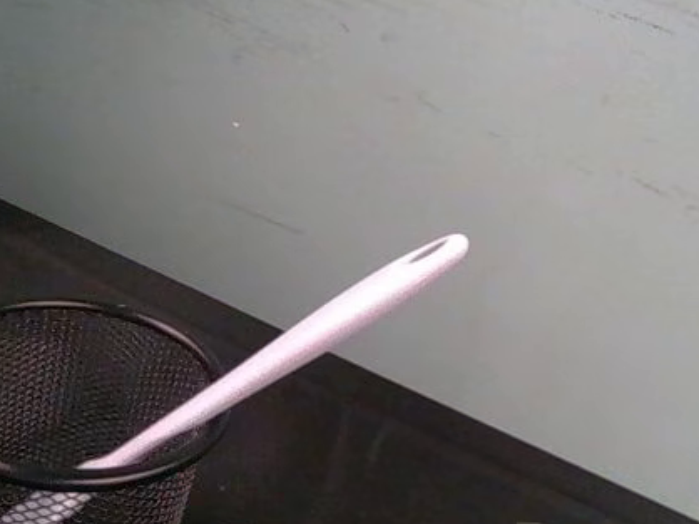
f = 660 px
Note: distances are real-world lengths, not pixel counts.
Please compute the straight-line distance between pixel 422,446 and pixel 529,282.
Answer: 14.2 inches
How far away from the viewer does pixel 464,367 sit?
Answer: 29.7 inches
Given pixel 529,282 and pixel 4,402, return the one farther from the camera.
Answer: pixel 529,282
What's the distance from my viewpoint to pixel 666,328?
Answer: 26.6 inches
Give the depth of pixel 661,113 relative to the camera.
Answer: 24.5 inches
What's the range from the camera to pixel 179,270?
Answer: 32.5 inches
